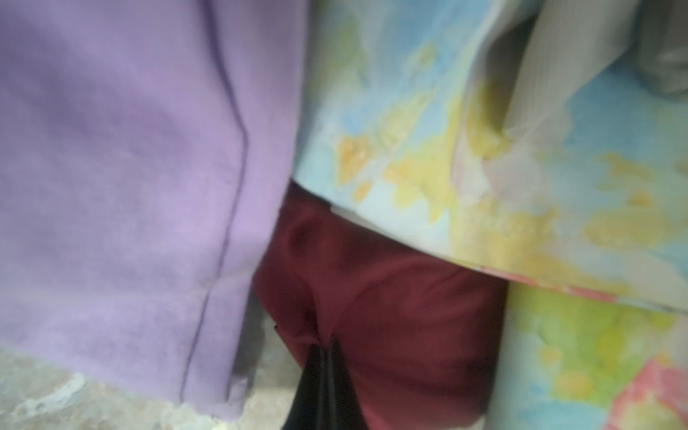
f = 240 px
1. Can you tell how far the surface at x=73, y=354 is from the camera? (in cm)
Somewhere near 6.6 cm.
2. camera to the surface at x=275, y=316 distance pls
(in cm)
Roughly 8.8 cm from the viewpoint.
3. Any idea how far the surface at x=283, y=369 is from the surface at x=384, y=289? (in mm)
My estimate is 53 mm.
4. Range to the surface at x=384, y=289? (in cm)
The camera is 9.0 cm from the surface at x=384, y=289.
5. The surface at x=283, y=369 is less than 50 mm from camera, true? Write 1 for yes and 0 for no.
0
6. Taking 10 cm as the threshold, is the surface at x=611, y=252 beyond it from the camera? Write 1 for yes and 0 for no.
0
